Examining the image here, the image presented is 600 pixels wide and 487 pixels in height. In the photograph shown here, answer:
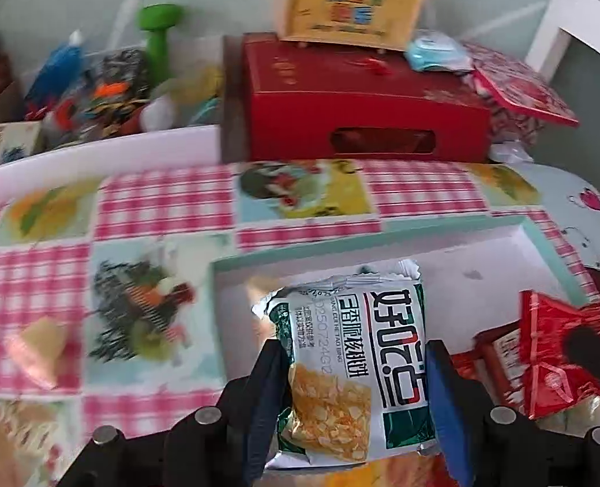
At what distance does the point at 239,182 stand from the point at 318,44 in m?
0.324

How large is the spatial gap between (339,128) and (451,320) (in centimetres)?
25.9

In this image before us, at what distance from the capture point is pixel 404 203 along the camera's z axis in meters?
0.319

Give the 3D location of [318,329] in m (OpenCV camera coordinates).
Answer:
(0.006, 0.028, 0.112)

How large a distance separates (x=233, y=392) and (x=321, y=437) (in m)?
0.033

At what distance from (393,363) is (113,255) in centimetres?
23.6

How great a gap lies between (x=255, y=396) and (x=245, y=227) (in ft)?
0.687

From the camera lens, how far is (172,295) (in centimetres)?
24.8

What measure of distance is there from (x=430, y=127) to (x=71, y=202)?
424mm

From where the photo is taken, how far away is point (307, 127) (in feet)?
1.291

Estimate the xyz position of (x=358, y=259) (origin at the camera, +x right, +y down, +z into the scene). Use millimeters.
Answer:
(45, 12, 270)

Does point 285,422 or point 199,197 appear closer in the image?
point 285,422

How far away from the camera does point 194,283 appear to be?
0.255 metres

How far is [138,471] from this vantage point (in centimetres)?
6.7

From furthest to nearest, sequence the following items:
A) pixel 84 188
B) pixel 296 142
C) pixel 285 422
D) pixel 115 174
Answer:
1. pixel 296 142
2. pixel 115 174
3. pixel 84 188
4. pixel 285 422

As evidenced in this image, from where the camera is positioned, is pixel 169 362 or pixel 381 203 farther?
pixel 381 203

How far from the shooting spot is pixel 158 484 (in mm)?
67

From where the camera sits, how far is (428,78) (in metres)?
0.458

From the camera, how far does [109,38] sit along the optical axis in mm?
467

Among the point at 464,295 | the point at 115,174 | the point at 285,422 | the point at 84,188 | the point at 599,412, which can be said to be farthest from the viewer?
the point at 115,174

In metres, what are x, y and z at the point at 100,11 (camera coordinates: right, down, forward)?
(-0.346, -0.381, 0.425)

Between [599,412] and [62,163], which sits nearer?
[599,412]

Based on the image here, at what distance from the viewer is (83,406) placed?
0.617 feet
